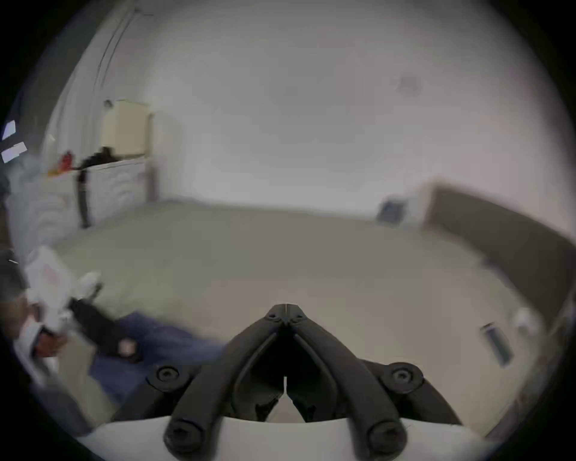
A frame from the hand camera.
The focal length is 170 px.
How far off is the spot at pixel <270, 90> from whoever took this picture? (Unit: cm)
44.1cm or so.
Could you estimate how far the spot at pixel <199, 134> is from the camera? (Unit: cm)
Roughly 54.1cm.
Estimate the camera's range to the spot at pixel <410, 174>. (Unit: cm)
Its depth is about 49.0cm.
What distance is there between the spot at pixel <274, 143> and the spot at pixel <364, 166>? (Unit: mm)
roughly 313mm
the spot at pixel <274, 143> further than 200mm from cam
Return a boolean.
true
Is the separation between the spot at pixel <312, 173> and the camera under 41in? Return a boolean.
true
